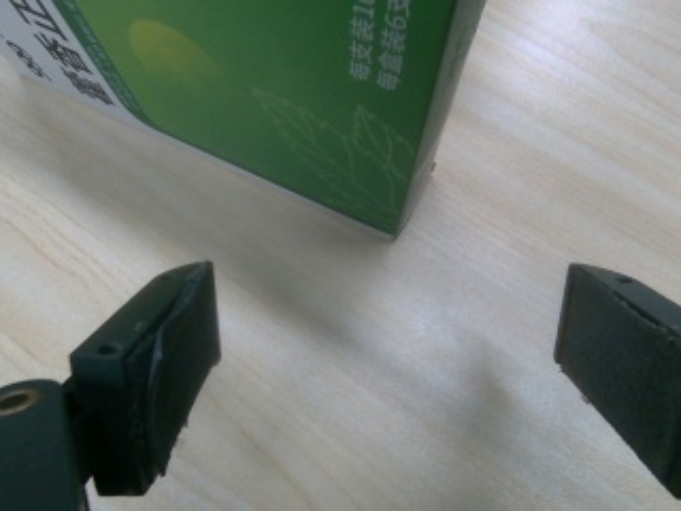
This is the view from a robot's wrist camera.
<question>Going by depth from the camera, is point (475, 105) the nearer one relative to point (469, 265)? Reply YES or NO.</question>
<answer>NO</answer>
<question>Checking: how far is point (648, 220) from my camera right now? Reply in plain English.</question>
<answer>I'd say 0.142 m.</answer>
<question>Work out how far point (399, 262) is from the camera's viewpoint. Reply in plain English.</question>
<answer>Close to 0.136 m.</answer>
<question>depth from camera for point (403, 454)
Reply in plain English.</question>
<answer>Close to 0.116 m.</answer>
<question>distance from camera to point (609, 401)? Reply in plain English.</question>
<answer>Roughly 0.081 m.</answer>
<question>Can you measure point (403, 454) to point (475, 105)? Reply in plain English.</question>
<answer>roughly 0.114 m</answer>
